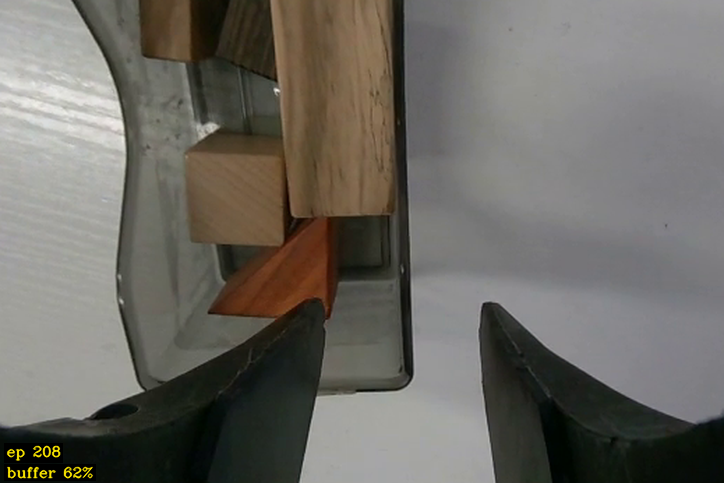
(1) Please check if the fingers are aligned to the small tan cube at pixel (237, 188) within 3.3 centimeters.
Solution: no
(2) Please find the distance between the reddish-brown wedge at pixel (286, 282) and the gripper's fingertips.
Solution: 5.0 centimeters
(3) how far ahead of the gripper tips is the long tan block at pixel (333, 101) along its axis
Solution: 3.9 centimeters
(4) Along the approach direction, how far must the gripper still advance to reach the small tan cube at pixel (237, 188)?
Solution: 3.8 centimeters
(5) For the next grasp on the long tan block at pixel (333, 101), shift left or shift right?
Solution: left
